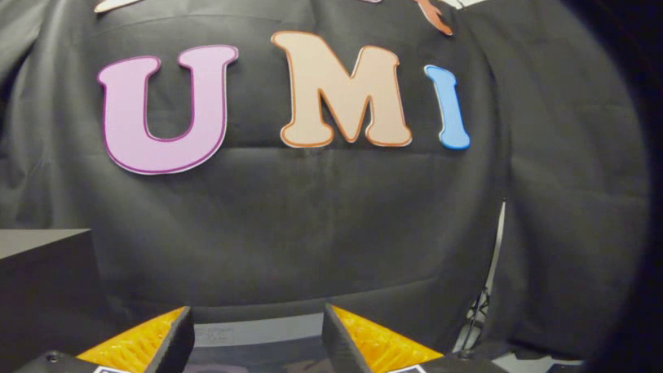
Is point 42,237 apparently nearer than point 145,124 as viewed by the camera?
Yes

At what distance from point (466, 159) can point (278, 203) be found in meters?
0.560

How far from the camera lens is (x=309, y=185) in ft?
1.736

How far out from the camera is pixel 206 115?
450 mm

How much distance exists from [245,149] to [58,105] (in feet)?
1.539

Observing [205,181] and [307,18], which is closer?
[205,181]

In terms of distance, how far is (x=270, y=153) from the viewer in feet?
1.636

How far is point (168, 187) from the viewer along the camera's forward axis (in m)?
0.436

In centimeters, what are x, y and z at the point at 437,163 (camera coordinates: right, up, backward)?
(28.1, 7.1, -66.1)

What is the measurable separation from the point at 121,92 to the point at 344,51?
0.500m

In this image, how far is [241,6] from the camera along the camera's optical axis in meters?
0.473

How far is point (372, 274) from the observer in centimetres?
58.8

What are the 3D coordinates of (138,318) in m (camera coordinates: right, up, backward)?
(-0.411, -0.339, -0.405)

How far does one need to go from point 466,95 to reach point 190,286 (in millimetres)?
961

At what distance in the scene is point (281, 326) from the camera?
0.370 m

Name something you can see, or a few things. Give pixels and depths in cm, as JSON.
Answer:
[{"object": "booth wall", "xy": [260, 229], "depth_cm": 49.7}]

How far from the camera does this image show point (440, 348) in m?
0.731

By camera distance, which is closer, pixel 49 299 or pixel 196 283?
pixel 49 299
